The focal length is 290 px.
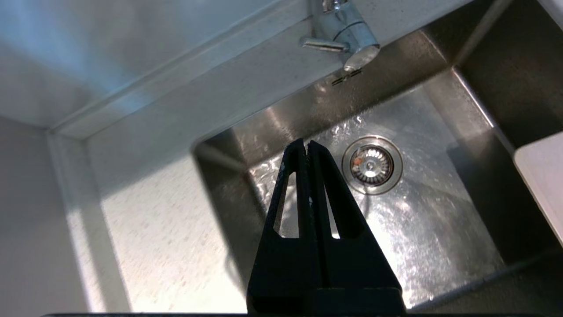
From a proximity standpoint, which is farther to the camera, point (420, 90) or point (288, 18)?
point (420, 90)

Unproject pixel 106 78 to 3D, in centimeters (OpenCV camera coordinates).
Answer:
(-25.1, -12.0, 41.0)

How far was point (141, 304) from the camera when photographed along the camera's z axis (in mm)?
384

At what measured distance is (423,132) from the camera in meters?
0.520

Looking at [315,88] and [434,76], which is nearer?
[315,88]

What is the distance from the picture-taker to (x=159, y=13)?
0.363 m

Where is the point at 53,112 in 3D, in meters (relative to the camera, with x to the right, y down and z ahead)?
(-0.335, -0.074, 0.419)

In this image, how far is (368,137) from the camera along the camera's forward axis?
537mm

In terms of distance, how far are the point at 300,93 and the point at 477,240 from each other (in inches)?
14.77

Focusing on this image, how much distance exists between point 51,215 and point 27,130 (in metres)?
0.132

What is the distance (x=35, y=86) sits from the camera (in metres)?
0.370

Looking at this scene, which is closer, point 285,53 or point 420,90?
point 285,53

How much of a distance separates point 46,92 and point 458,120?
0.647 meters

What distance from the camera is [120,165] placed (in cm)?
44.9

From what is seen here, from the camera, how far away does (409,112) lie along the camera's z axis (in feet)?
1.745

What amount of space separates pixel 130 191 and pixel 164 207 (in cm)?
6.5

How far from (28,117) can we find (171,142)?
7.86 inches

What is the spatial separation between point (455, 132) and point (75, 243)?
632 millimetres

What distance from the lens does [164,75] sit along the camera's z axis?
440 mm

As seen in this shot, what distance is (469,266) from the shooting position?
46.1 centimetres

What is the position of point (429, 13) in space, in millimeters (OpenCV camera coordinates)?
(204, -205, 393)
